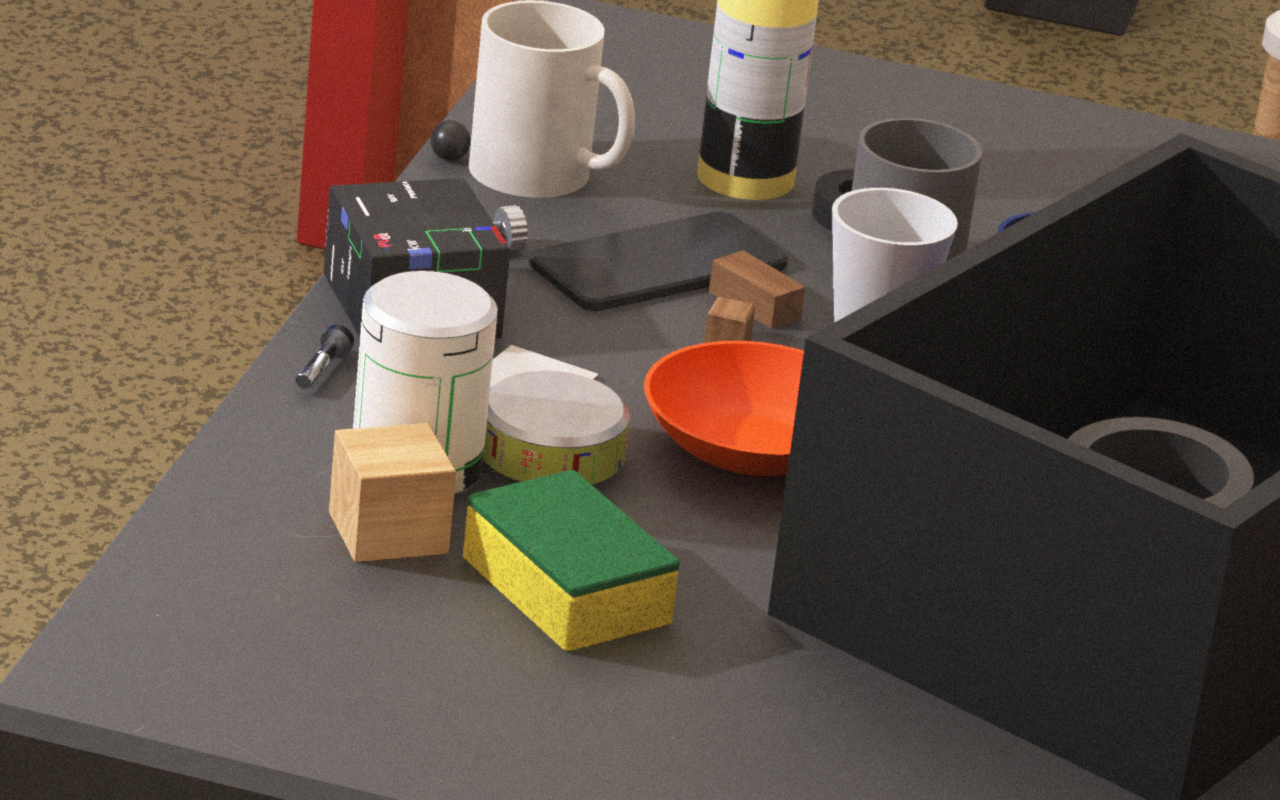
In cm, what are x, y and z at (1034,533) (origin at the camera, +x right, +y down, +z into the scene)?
(20.1, 6.8, 211.1)

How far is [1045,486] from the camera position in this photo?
2.096 m

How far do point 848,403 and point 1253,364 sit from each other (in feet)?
1.249

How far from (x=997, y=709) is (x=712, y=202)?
1.990 ft

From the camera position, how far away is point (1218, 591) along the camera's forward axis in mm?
2051

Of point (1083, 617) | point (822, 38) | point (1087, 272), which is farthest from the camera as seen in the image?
point (822, 38)

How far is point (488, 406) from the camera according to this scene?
2.343m

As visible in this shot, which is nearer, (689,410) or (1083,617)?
(1083,617)

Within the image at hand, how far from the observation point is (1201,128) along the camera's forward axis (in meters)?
2.859

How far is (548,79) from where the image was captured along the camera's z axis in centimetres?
262.0

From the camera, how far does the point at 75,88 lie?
4191 mm

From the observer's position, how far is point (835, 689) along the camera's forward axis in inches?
86.01

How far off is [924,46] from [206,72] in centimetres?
79.3

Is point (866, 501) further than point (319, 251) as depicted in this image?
No

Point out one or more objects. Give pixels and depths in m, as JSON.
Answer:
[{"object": "cube", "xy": [392, 492], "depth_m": 2.232}, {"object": "box", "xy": [411, 239], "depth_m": 2.455}]

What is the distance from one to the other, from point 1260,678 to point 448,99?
1.925m

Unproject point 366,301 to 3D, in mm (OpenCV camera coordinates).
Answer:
(-150, -54, 2282)

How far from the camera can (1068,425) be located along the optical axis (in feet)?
7.970
